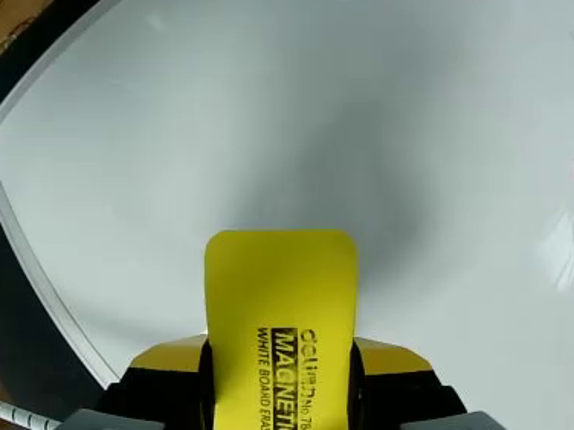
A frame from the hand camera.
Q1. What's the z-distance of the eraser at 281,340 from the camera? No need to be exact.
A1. 91 millimetres

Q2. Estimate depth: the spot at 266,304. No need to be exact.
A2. 93 millimetres

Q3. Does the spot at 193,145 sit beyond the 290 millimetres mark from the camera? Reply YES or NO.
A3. NO

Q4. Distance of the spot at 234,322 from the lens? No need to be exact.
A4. 92 millimetres

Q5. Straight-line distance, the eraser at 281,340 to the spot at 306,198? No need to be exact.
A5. 86 millimetres

